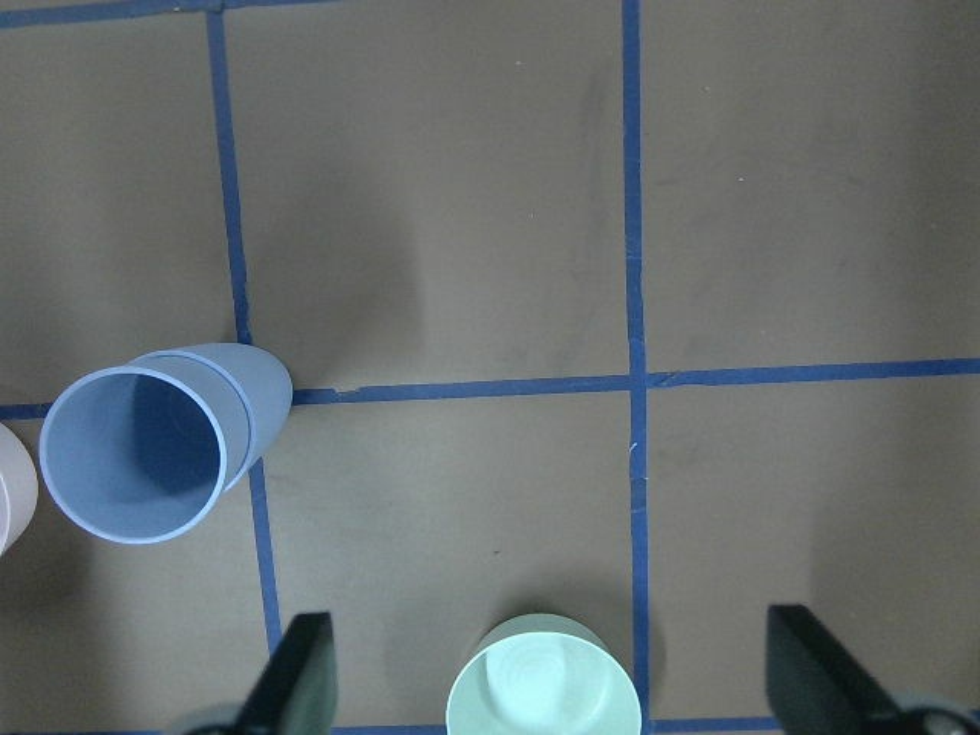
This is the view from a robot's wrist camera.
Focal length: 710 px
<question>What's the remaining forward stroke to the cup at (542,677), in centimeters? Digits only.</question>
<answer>30.6</answer>
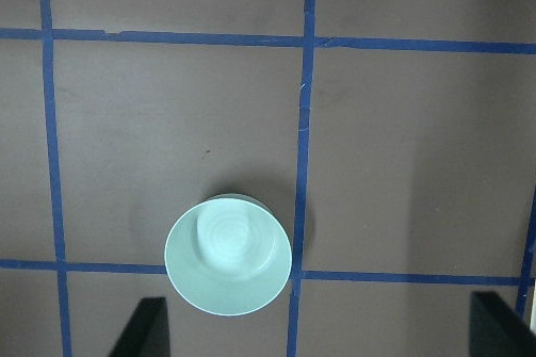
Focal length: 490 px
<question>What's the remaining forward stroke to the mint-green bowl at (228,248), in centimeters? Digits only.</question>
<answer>34.2</answer>
